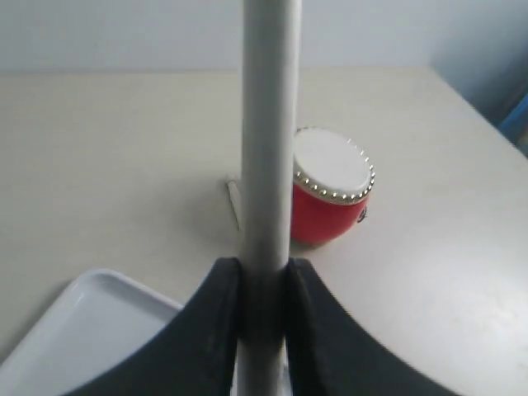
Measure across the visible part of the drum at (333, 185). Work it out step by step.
Actual size ≈ 13.5 cm
Edges: (332, 238), (335, 133)
Size in pixels = √((335 − 332)² + (238 − 133)²) = 105 px
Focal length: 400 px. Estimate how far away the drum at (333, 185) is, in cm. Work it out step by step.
Distance from the camera = focal length × actual size / size in pixels = 400 × 13.5 / 105 = 51.4 cm
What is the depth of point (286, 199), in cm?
10.1
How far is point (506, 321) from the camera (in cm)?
54.1
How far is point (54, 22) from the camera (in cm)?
53.9
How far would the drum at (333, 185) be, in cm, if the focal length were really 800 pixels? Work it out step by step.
Distance from the camera = focal length × actual size / size in pixels = 800 × 13.5 / 105 = 102.9 cm
